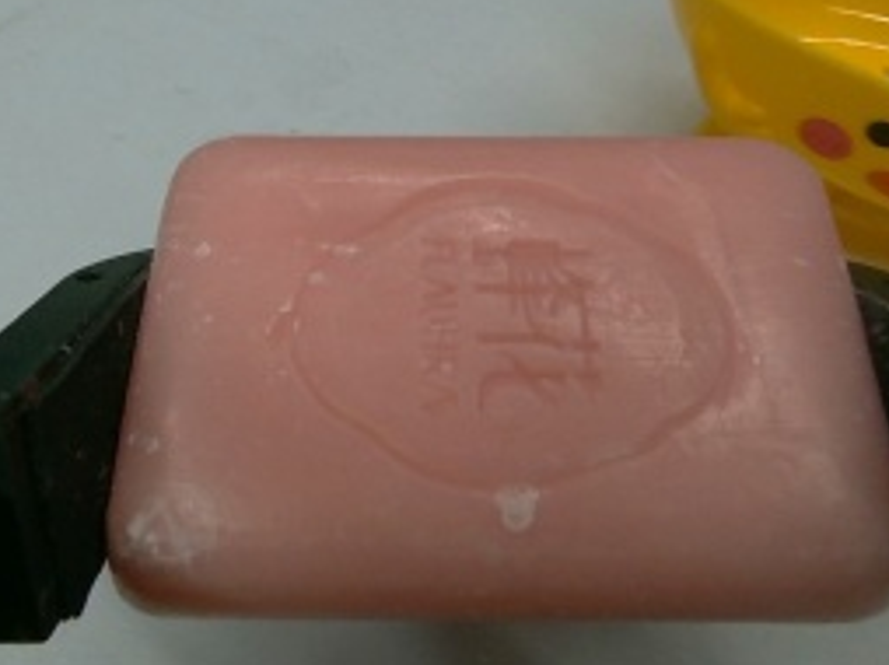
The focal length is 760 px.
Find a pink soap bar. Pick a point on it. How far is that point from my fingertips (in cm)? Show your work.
Where the fingertips would meet: at (475, 310), depth ≈ 11.2 cm
Pink soap bar: at (505, 397), depth ≈ 7.3 cm
Forward = object depth - fingertip depth = 7.3 - 11.2 = -3.9 cm
Right of the fingertips ≈ 0.0 cm
Down from the fingertips ≈ 0.6 cm
Distance = √(forward² + right² + down²) = √((-3.9)² + 0.0² + 0.6²) = 3.9 cm
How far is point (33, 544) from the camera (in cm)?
6.5
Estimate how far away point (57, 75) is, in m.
0.220
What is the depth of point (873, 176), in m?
0.135
